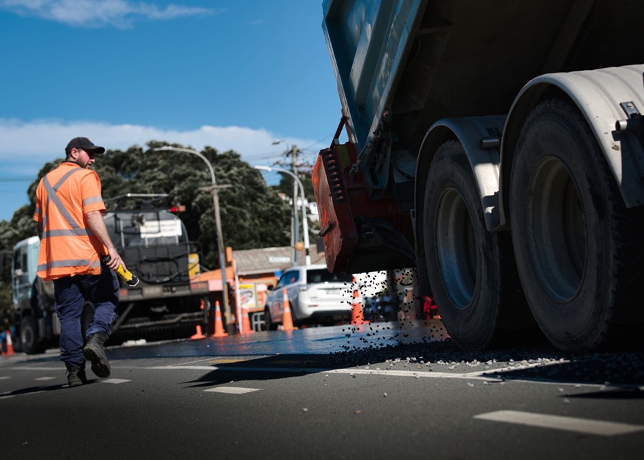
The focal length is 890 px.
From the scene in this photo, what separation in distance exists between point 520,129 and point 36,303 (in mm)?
17854

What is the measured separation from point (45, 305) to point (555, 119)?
17166 mm

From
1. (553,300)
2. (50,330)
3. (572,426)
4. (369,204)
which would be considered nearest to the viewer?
(572,426)

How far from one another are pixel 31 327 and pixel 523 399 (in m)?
19.5

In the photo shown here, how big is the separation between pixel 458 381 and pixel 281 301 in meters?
15.2

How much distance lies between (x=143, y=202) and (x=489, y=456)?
60.5ft

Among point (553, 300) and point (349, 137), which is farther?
point (349, 137)

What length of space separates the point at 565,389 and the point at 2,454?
102 inches

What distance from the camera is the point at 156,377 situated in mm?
7184

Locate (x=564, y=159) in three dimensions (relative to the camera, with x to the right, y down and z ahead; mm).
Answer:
(1149, -333, 4191)

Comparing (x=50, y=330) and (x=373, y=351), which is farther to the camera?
(x=50, y=330)

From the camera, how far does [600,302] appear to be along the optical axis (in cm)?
400

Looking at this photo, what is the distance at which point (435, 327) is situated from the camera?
1023 cm

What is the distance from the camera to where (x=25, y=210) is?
62750 millimetres

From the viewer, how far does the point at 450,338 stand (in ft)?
21.4

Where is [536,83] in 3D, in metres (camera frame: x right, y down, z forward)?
(1.07, -0.73, 4.41)

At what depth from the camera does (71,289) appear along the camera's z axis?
23.6 feet

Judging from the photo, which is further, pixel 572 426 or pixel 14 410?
pixel 14 410

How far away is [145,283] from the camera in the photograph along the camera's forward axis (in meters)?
19.0

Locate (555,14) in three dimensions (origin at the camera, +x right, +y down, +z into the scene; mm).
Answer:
(1377, -1272, 5215)

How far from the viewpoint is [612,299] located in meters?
3.89

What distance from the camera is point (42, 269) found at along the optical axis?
7160 millimetres

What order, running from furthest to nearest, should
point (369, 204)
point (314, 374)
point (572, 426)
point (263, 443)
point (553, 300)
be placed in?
point (369, 204)
point (314, 374)
point (553, 300)
point (263, 443)
point (572, 426)
